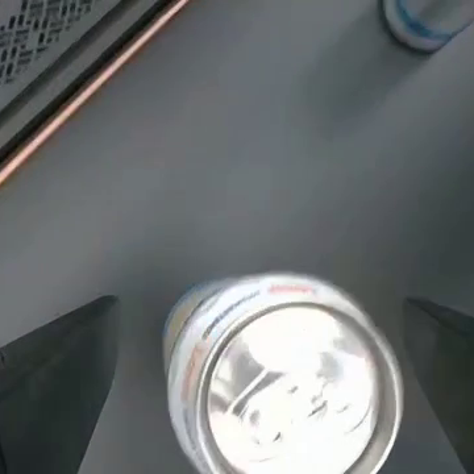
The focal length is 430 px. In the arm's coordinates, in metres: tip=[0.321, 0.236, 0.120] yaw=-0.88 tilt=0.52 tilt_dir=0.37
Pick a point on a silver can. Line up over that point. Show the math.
Silver can: pixel (285, 383)
Going straight down, the gripper lands at: (270, 315)
Gap right in the picture ~ 0.004 m
Gap up in the picture ~ -0.017 m
Picture right, in the arm's axes = (cos(yaw), sin(yaw)) = (cos(-0.88), sin(-0.88)) = (0.637, -0.771)
Picture up, in the arm's axes = (-sin(yaw), cos(yaw)) = (0.771, 0.637)
Move = gap right * picture right + gap up * picture up = 0.004 * (0.637, -0.771) + (-0.017) * (0.771, 0.637) = (-0.011, -0.014) m
Goal = tip + move = (0.321, 0.236) + (-0.011, -0.014) = (0.310, 0.222) m
Distance to move = sqrt((-0.011)**2 + (-0.014)**2) = 0.018 m
Lined up before the move (within 0.02 m)? 0.018 < 0.02, so yes
